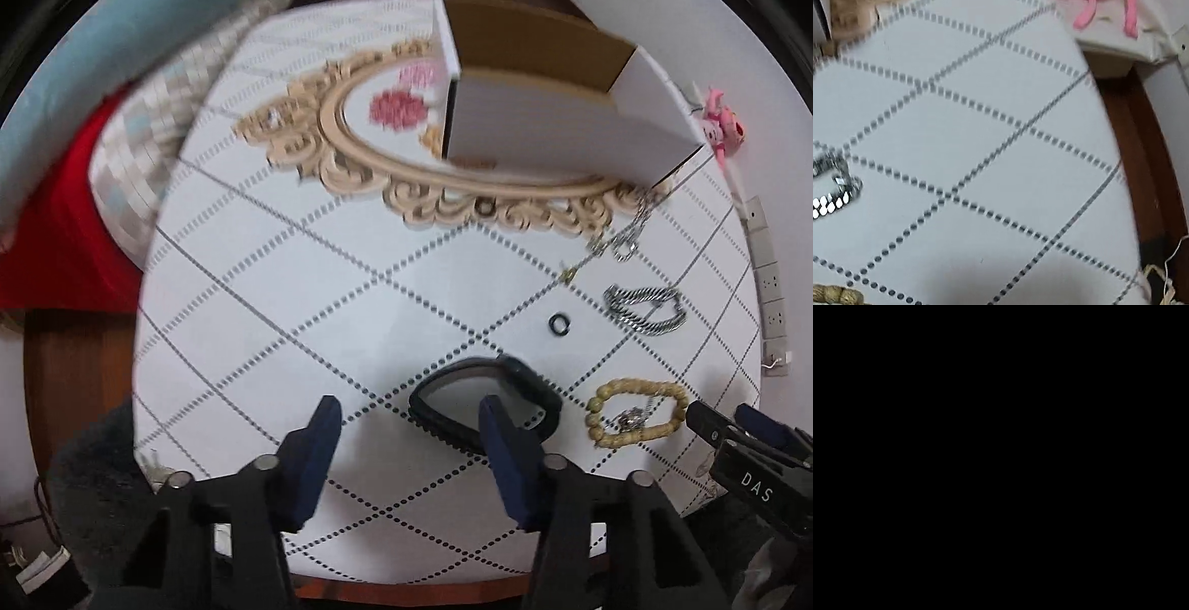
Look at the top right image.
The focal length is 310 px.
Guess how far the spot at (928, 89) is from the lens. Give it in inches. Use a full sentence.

The spot at (928, 89) appears at a camera distance of 6.9 inches.

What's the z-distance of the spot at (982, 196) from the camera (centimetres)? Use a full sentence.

The spot at (982, 196) appears at a camera distance of 16.2 centimetres.

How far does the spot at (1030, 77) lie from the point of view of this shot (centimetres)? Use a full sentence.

In camera coordinates, the spot at (1030, 77) has a depth of 19.9 centimetres.

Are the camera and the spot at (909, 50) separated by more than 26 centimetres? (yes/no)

no

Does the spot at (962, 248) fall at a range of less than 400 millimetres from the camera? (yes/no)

yes

